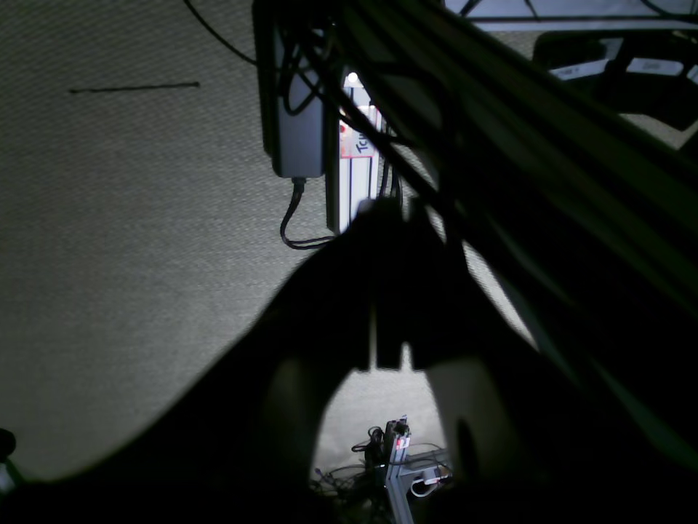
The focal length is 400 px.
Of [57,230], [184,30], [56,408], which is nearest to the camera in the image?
[184,30]

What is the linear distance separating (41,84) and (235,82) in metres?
0.237

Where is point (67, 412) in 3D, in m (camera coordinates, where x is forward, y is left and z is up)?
(0.978, 0.644, -0.348)

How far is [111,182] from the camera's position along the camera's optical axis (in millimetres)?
636

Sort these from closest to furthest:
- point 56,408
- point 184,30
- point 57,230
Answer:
point 184,30
point 57,230
point 56,408

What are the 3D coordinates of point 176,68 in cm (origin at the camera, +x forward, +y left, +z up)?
(54.8, 22.4, 25.4)

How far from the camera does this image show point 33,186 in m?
0.629

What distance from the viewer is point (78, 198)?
0.648m

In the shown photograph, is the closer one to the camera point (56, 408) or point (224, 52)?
point (224, 52)

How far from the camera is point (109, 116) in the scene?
57.8 centimetres

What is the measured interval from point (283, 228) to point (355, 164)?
7.56 inches

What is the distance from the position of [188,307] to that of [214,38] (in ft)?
1.629

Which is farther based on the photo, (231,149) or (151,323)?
(151,323)

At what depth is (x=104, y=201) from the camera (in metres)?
0.655

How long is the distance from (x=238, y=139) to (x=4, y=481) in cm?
107.8

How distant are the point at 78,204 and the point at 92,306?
0.745 feet

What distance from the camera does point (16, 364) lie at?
0.857 m

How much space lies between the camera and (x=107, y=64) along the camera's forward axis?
53.9 cm

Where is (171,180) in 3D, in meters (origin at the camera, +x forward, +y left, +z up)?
(0.646, 0.271, 0.125)

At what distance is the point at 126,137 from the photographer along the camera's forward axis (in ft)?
1.962

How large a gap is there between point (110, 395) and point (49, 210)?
19.70 inches

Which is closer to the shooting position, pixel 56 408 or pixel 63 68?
pixel 63 68

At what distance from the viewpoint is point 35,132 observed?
58.2 cm
